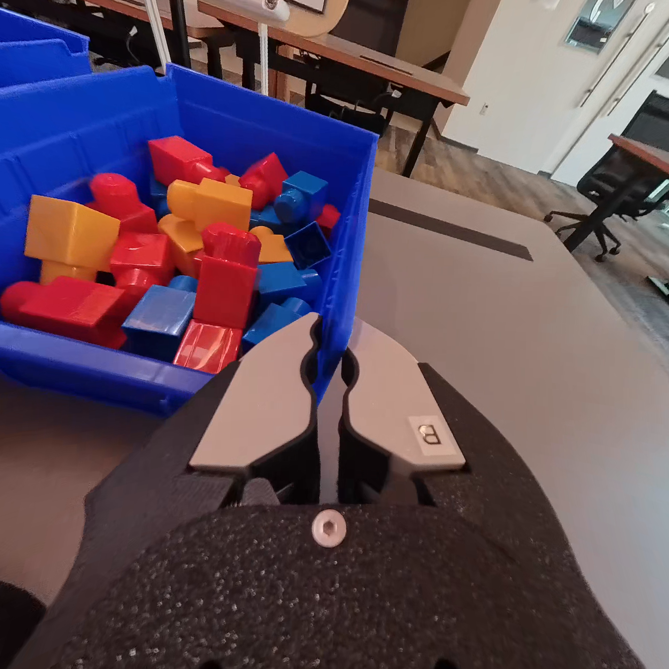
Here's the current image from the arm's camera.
From the camera, how far is the point at 316,8? [cm]

Close to 31.1cm.

the depth at the point at 234,99? [cm]

The camera is 27.2cm from the point at 234,99.

camera distance: the point at 407,43 less than the point at 407,475?

No

Which is further into the scene, the point at 440,25 or the point at 114,345?

The point at 440,25 is farther.

